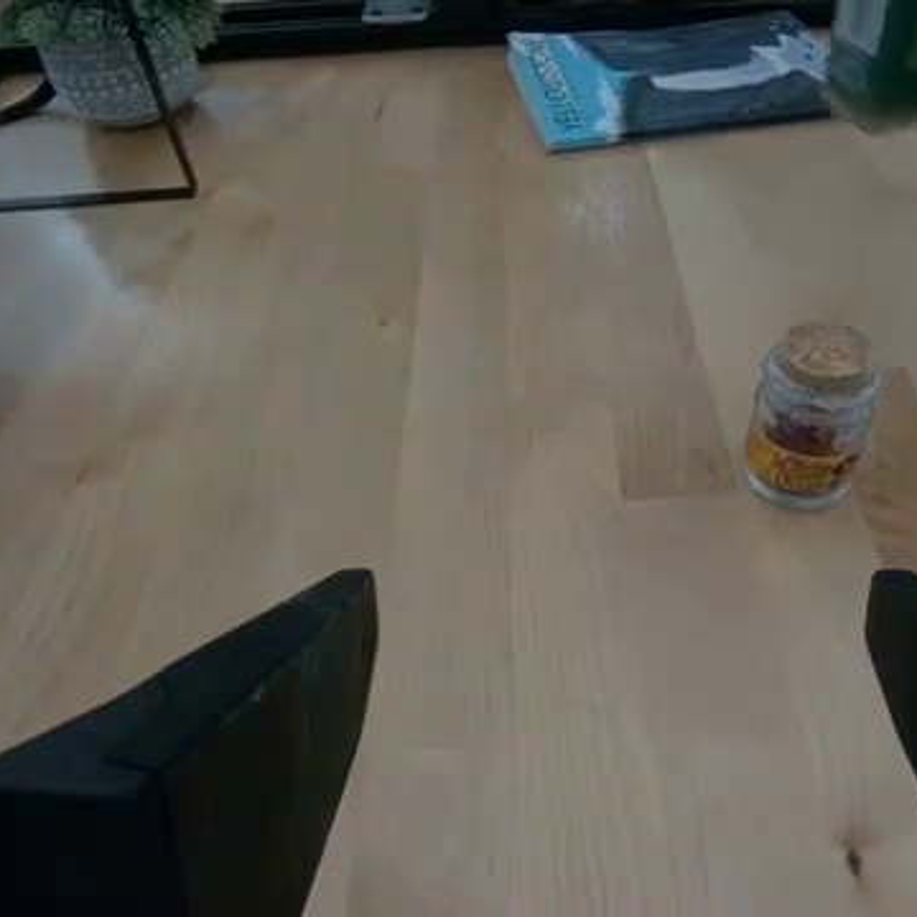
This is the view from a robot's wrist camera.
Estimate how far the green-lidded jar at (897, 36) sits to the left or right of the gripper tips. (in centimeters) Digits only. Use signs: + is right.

+13.2

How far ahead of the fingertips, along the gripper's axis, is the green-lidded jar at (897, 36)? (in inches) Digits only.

11.1

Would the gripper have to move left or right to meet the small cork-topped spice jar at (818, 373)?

right

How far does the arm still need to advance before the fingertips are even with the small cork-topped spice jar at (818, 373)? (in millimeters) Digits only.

163

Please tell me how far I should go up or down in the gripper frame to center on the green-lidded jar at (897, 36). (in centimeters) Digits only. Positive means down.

-10.7

